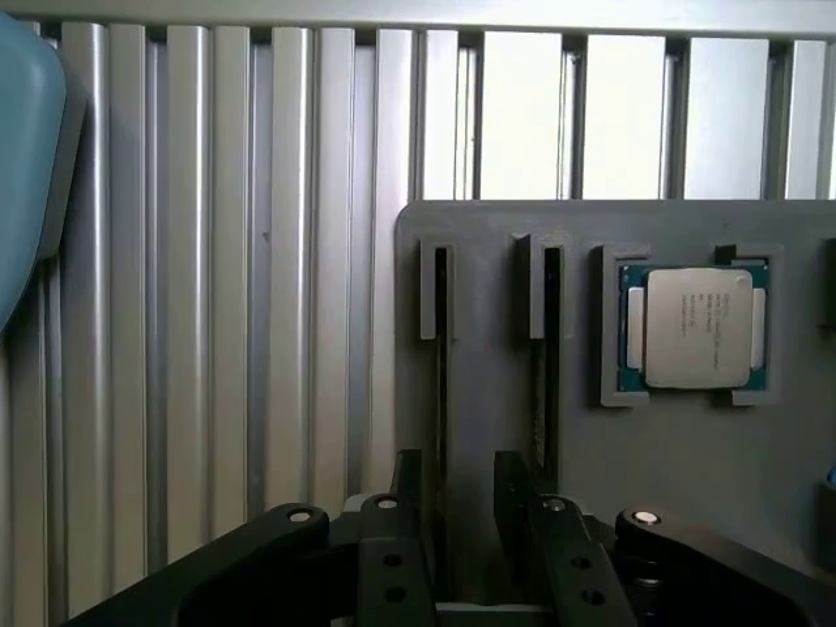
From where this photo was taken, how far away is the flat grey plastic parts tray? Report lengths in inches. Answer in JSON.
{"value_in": 7.7}
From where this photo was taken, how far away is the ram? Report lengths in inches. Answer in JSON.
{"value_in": 7.4}
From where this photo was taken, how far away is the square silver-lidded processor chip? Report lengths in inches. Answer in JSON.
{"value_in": 7.0}
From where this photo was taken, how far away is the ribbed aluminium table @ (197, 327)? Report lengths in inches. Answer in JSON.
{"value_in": 8.0}
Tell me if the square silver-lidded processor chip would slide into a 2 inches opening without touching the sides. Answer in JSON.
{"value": true}
